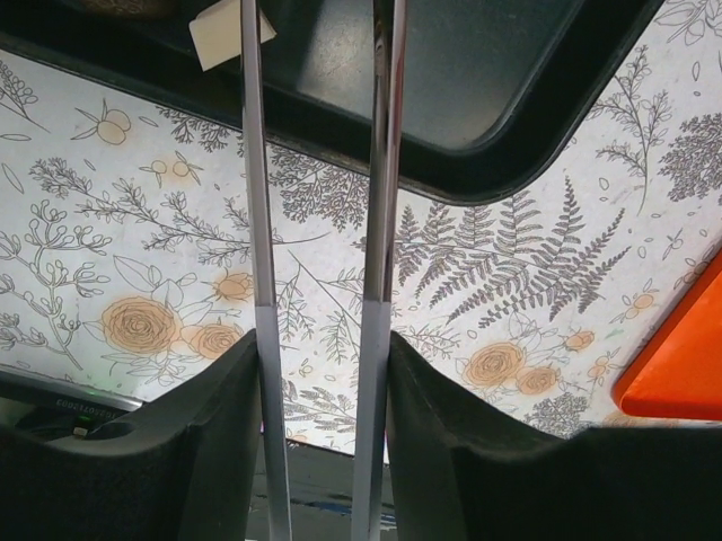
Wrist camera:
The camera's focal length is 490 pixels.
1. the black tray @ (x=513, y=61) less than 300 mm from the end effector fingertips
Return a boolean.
True
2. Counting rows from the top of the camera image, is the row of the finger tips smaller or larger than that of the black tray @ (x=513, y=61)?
Larger
